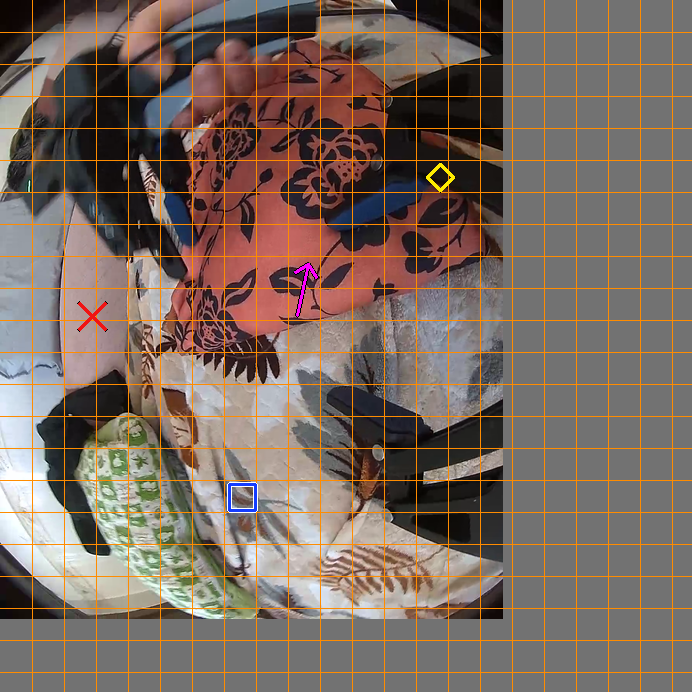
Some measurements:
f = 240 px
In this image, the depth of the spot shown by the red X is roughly 16.5 inches.
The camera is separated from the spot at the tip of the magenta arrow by 4.8 inches.
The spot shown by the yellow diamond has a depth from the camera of 1.7 inches.
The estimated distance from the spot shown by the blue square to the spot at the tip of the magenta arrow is 11.1 inches.
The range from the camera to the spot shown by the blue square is 8.9 inches.
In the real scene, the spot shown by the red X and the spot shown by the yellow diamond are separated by 22.4 inches, point to point.
